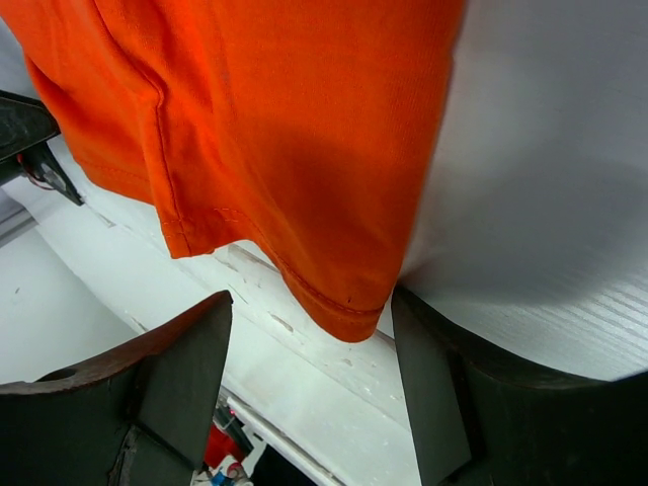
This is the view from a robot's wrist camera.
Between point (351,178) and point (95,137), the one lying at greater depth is point (95,137).
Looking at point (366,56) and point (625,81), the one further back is point (366,56).
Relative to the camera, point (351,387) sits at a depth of 0.250 m.
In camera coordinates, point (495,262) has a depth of 0.111 m.
